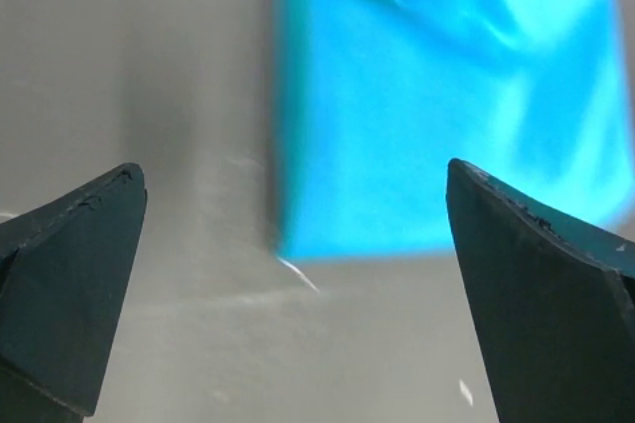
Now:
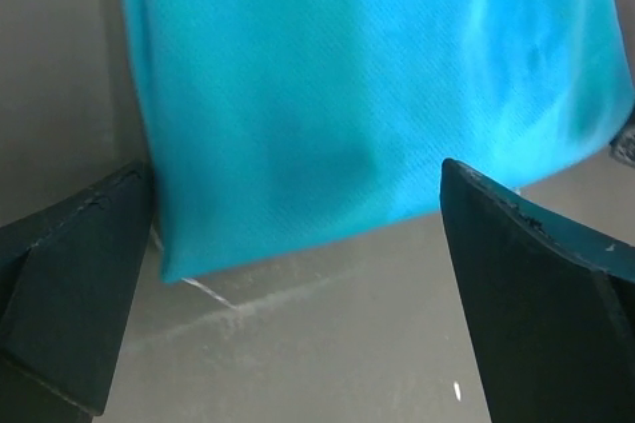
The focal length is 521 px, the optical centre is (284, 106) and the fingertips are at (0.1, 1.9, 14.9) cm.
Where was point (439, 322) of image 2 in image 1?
[459, 336]
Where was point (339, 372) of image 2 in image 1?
[379, 356]
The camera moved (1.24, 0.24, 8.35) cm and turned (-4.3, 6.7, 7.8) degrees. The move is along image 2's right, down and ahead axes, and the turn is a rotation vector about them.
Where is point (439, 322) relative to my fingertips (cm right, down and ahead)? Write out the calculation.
In image 1: (459, 336)
Lens distortion: small
With the camera's turn undone = (459, 336) rotated by (4.3, -6.7, -7.8) degrees = (415, 264)
Shift in y = 264 - 322 = -58 px
Pixels from centre = 264 - 106 = 158 px
Depth = (focal length * move down - pixels from centre * move ahead) / shift = (521 * 0.24 - 158 * 8.35) / (-58) = (125.04 - 1319.3) / (-58) = -1194.26 / (-58) = 20.6 cm
Right of the camera ~ 6.3 cm
Down from the camera ~ 8.7 cm
Offset = (right, down, depth) - fingertips = (6.3, 8.7, 20.6) - (0.1, 1.9, 14.9) = (6.2, 6.8, 5.7) cm
Between the fingers? no
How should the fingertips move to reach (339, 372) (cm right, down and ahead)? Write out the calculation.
In image 1: (379, 356)
Lens distortion: small
With the camera's turn undone = (379, 356) rotated by (4.3, -6.7, -7.8) degrees = (344, 295)
Shift in y = 295 - 372 = -77 px
Pixels from centre = 295 - 106 = 189 px
Depth = (focal length * move down - pixels from centre * move ahead) / shift = (521 * 0.24 - 189 * 8.35) / (-77) = (125.04 - 1578.15) / (-77) = -1453.11 / (-77) = 18.9 cm
Right of the camera = (x - centre x) * depth / focal length = (339 - 284) * 18.9 / 521 = 2.0 cm
Down from the camera = (y - centre y) * depth / focal length = (372 - 106) * 18.9 / 521 = 9.6 cm
Offset = (right, down, depth) - fingertips = (2.0, 9.6, 18.9) - (0.1, 1.9, 14.9) = (1.9, 7.7, 4.0) cm
Between the fingers? no
